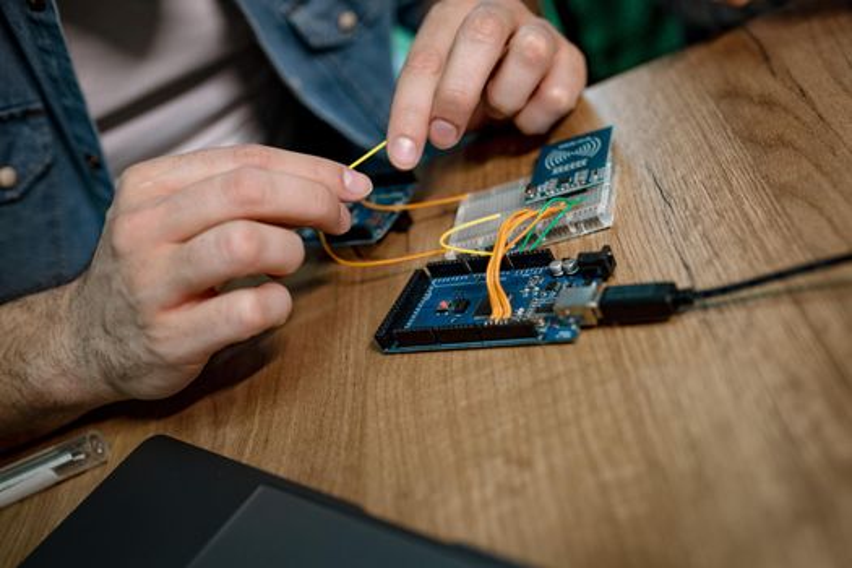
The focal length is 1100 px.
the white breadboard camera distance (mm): 558
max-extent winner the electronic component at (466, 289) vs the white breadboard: electronic component
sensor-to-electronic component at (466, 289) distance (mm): 505
